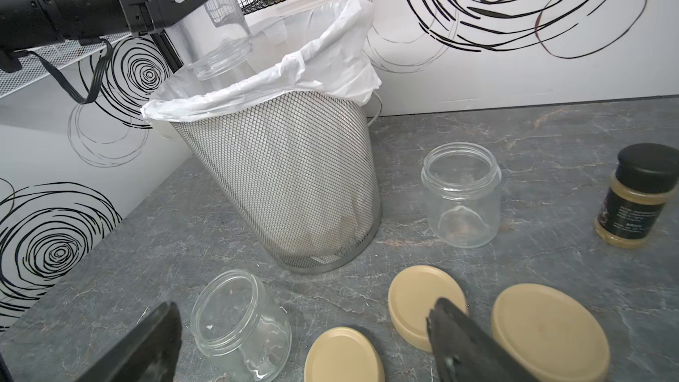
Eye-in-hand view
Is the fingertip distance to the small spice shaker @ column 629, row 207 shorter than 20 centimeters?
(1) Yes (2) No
(2)
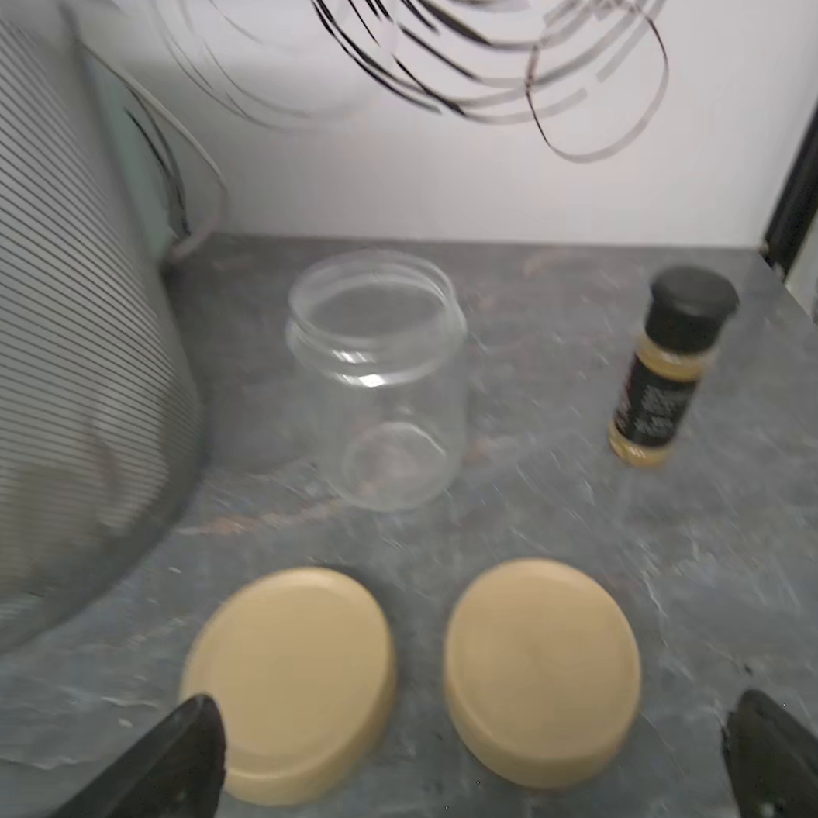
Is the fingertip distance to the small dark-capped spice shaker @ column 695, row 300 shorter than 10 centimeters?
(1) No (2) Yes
(1)
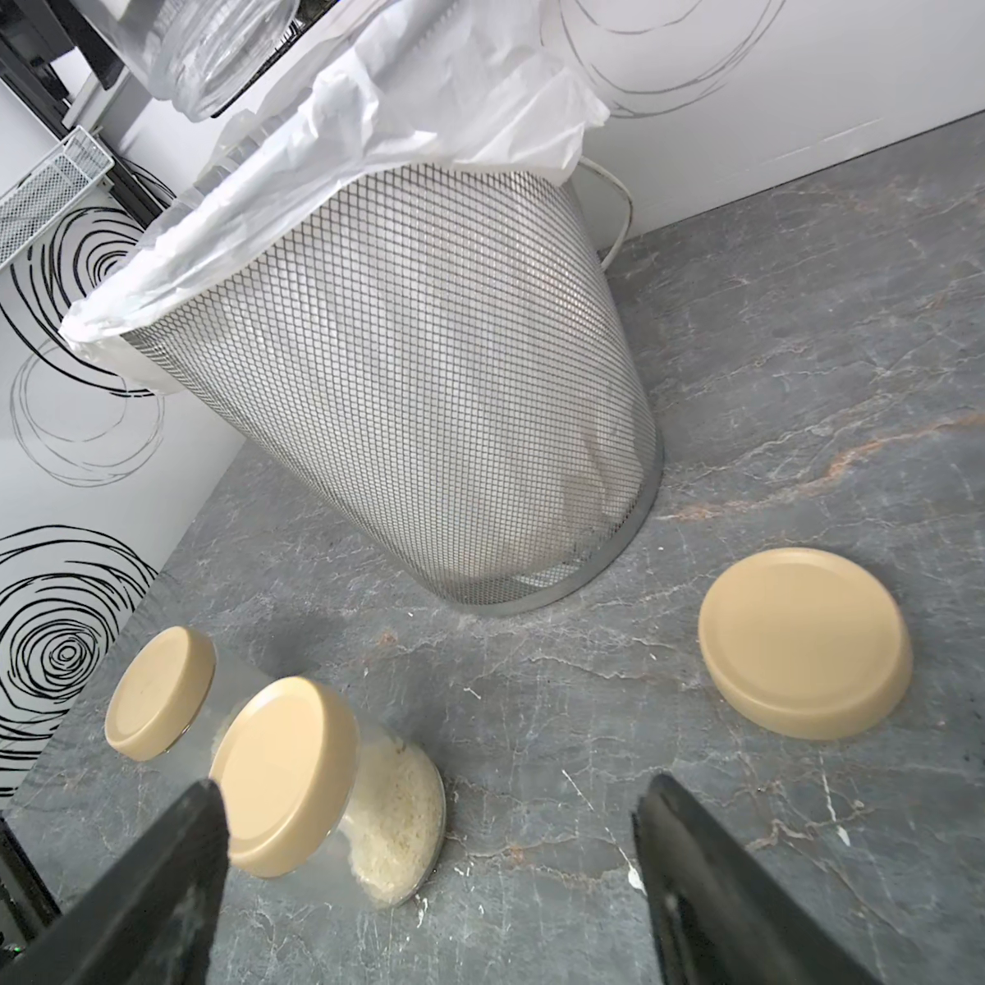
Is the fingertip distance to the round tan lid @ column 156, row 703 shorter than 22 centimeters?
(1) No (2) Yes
(1)
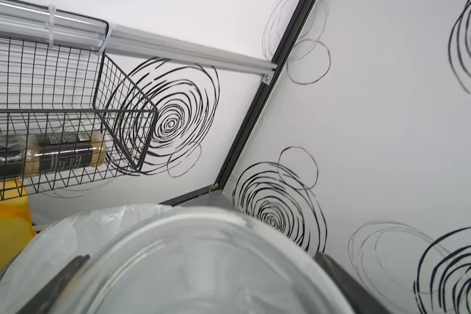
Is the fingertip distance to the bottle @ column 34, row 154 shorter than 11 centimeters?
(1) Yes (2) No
(2)
